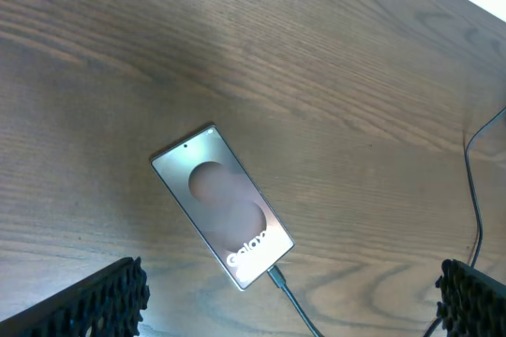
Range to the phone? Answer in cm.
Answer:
31.9 cm or so.
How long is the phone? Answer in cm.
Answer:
It's about 16.4 cm long.
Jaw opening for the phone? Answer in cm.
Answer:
Looks like 7.6 cm.
